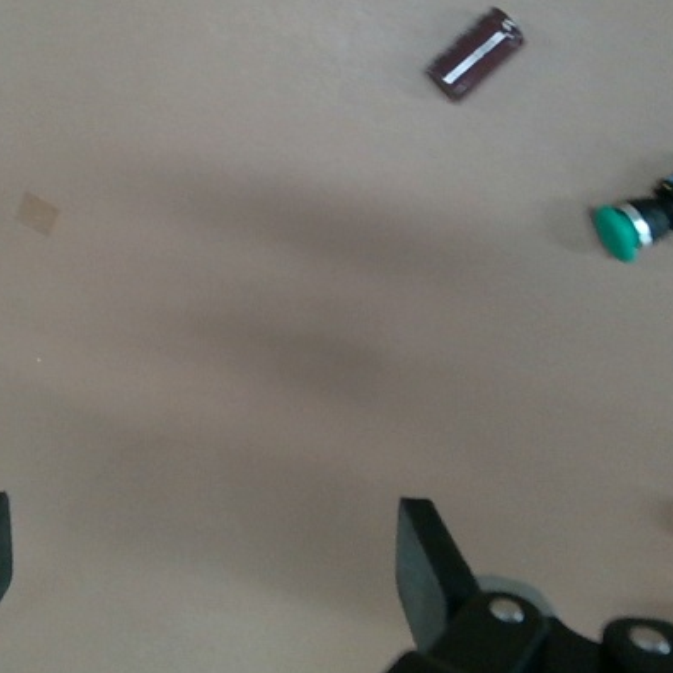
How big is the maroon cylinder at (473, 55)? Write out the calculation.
Real size ≈ 5.4 cm
Edges: (440, 87), (512, 20)
Size in the image = √((512 - 440)² + (87 - 20)²) = 98 px
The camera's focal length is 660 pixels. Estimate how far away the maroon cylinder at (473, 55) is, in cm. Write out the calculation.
Depth = focal length · real size / size in the image = 660 · 5.4 / 98 = 36.4 cm
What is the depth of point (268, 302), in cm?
47.1
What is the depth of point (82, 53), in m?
0.452
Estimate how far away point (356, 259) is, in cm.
45.3
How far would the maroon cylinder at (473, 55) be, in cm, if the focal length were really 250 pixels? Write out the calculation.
Depth = focal length · real size / size in the image = 250 · 5.4 / 98 = 13.8 cm
